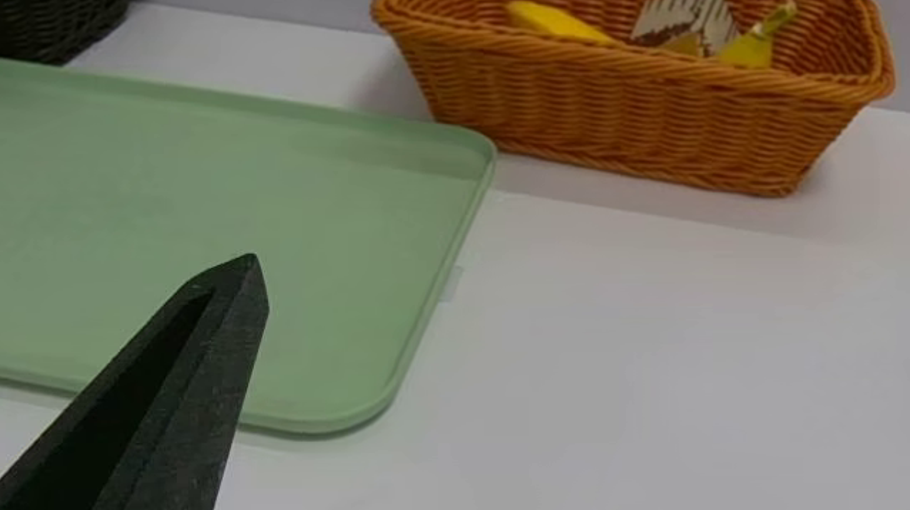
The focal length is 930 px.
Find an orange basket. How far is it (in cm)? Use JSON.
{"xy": [648, 113], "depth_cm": 51.8}
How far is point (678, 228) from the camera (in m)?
0.521
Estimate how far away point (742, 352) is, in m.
0.433
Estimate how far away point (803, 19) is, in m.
0.624
